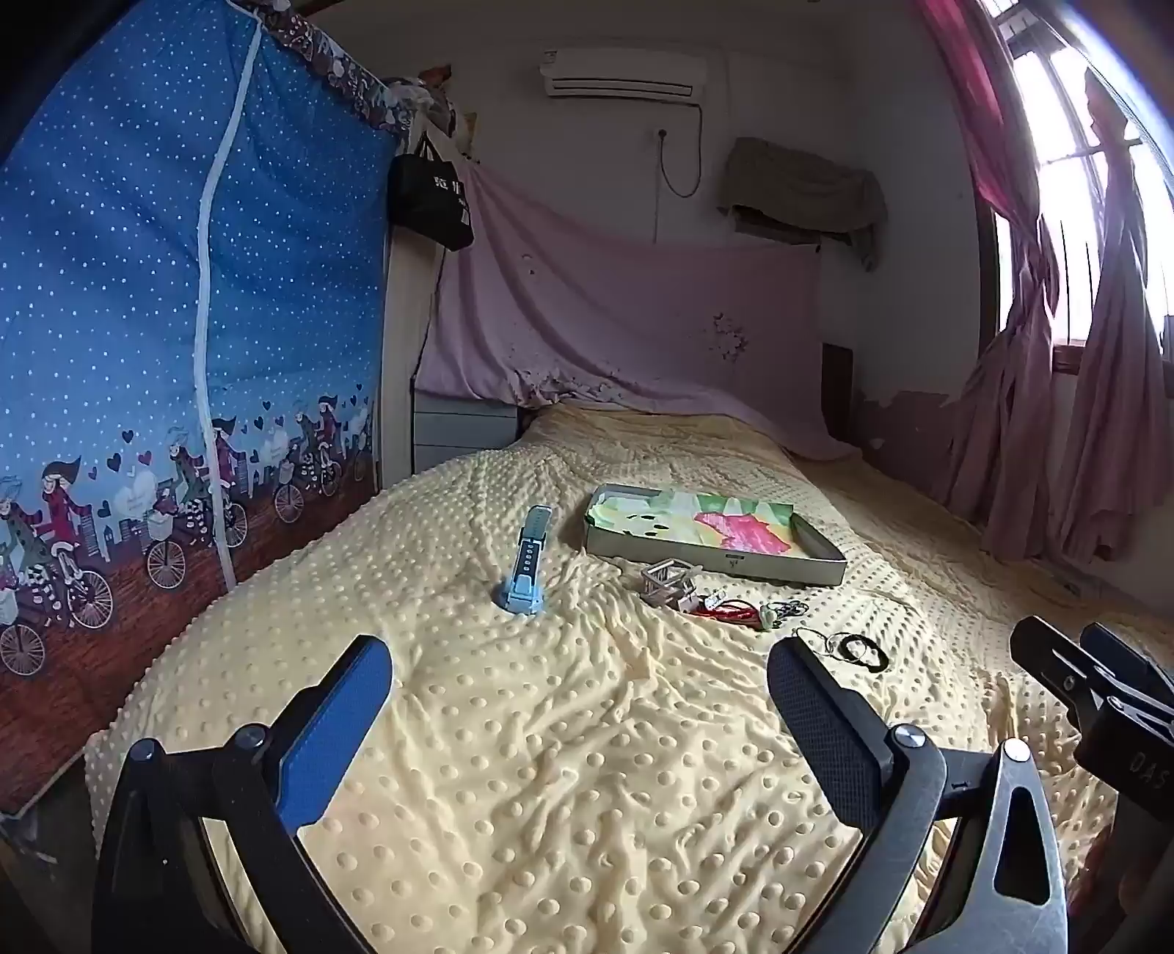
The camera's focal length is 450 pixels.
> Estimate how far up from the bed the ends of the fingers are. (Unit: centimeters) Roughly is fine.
The drop is 15 cm.
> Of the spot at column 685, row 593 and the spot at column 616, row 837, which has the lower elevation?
The spot at column 616, row 837 is lower.
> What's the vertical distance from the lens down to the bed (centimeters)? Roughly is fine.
The camera is at 23 cm.
